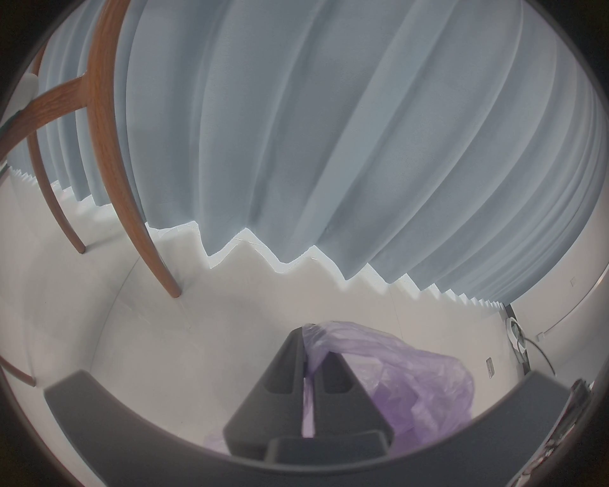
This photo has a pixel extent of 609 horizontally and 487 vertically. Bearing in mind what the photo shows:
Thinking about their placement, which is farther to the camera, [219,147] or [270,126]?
[270,126]

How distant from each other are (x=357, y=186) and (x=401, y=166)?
0.362ft

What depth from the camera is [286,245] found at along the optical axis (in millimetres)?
414

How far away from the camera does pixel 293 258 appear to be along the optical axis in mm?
467

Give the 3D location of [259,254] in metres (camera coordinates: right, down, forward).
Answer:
(-0.127, 0.030, 0.462)

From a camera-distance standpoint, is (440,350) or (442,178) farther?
(440,350)

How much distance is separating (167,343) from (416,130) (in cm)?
65.0

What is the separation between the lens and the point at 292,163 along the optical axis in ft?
0.993

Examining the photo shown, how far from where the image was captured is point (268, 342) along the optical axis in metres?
0.330

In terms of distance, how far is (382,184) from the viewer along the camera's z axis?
328 millimetres

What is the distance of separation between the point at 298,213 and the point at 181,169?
28.1cm

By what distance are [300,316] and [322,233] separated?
0.244 metres

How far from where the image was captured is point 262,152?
0.308 meters

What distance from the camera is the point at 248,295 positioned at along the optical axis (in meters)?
0.382

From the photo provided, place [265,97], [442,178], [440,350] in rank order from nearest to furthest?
[265,97], [442,178], [440,350]

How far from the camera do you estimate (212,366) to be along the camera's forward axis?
0.252m

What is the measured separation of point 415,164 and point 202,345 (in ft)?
1.857

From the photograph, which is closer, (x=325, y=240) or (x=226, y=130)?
(x=226, y=130)

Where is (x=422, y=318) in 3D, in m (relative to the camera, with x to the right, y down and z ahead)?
(0.497, 0.315, 0.560)

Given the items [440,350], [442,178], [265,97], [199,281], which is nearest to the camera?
[265,97]

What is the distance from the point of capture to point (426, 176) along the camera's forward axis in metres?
0.262

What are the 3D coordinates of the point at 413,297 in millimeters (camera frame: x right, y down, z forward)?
(471, 231, 603)

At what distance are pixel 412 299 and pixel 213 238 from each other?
0.765 metres
